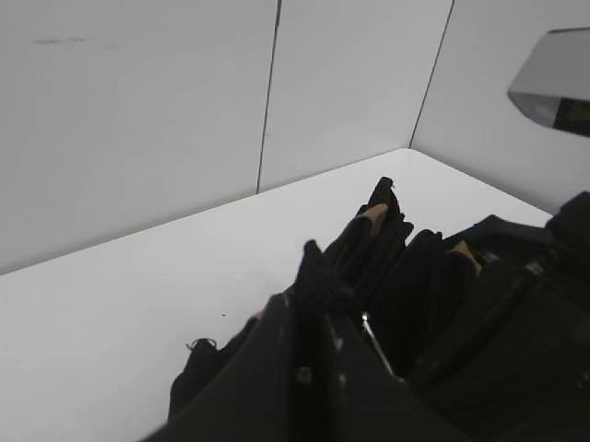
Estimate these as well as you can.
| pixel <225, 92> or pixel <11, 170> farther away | pixel <225, 92> |
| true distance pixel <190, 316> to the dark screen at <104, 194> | can't see any dark screen |
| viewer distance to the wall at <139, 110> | 0.493 m |
